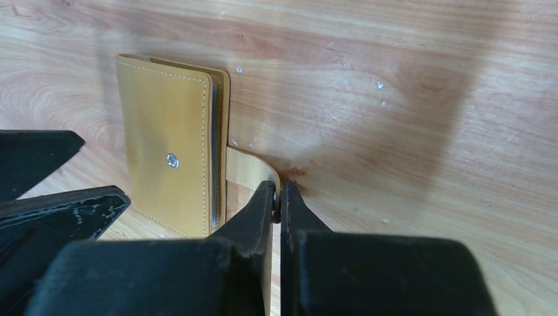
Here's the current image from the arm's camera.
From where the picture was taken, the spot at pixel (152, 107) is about 15.8 centimeters away.
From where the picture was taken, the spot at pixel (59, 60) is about 21.7 centimeters away.
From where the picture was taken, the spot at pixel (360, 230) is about 13.9 centimeters away.
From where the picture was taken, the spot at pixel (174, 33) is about 15.5 centimeters away.
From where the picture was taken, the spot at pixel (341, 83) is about 12.0 centimeters away.
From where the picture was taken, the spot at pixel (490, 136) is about 10.1 centimeters away.
